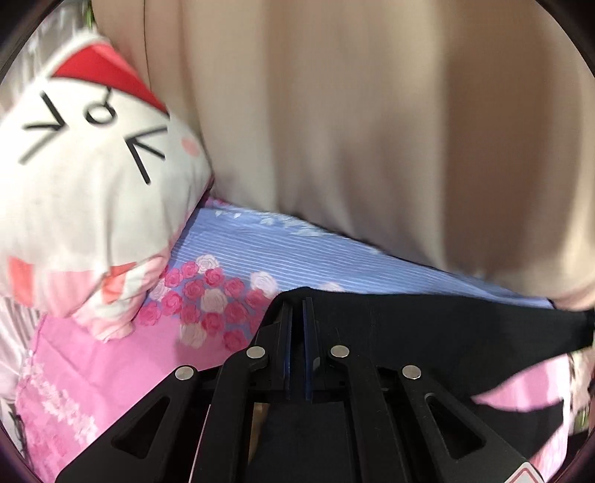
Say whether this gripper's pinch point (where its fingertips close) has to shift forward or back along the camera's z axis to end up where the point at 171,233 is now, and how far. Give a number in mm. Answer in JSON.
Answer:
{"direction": "forward", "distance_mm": 99}

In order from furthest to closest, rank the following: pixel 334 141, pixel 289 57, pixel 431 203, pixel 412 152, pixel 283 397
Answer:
pixel 431 203, pixel 334 141, pixel 412 152, pixel 289 57, pixel 283 397

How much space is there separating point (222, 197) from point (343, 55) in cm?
29.4

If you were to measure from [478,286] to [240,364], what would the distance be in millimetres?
518

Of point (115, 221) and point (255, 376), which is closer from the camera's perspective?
point (255, 376)

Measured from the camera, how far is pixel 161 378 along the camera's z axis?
20.6 centimetres

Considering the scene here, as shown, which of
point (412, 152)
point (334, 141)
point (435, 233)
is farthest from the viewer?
point (435, 233)

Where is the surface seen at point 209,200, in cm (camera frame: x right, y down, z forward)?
(-16.1, -8.9, 38.5)

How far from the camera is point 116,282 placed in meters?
0.181

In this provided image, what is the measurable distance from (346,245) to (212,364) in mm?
277

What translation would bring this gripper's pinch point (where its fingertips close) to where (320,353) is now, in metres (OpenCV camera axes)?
(0.008, 0.004, -0.050)

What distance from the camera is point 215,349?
0.248m

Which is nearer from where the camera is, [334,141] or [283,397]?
[283,397]

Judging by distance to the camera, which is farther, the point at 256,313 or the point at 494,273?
the point at 494,273

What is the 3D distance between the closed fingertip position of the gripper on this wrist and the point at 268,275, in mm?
202

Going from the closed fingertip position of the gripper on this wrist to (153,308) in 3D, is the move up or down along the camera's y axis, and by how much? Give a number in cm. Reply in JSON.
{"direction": "down", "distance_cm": 4.5}

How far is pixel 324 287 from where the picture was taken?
1.087 feet

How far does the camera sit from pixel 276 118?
0.720ft

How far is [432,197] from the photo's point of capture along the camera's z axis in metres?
0.245

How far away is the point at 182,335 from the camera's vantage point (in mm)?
248

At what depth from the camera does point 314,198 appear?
0.329 metres

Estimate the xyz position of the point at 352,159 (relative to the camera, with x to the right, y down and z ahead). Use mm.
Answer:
(61, -102, 243)

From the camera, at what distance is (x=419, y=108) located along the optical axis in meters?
0.162

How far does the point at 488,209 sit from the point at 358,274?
224 mm

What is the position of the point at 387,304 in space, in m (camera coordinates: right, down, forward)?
(0.131, 0.082, 0.319)

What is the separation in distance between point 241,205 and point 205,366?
26.0cm

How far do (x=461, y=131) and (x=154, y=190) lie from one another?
12.46 inches
